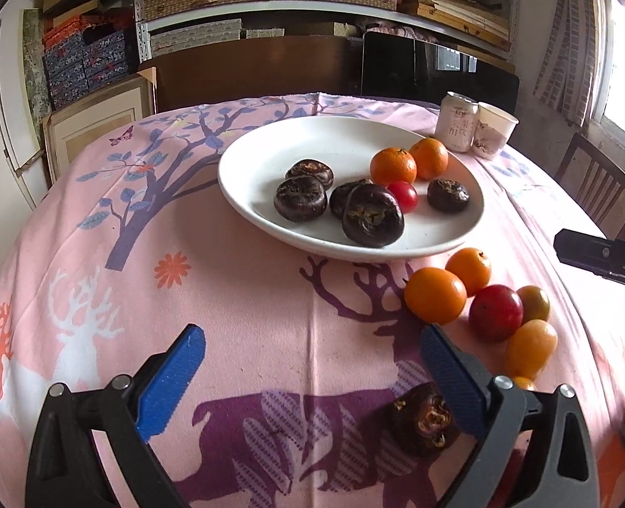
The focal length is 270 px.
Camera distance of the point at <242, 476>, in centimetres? Around 9.4 centimetres
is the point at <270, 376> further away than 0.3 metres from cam No
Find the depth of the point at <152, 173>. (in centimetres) Around 28.1 centimetres
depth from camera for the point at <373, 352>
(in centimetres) Around 14.7 centimetres
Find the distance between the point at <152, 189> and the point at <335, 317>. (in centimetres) Around 24.6 centimetres
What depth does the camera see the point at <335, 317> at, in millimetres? Around 163 millimetres
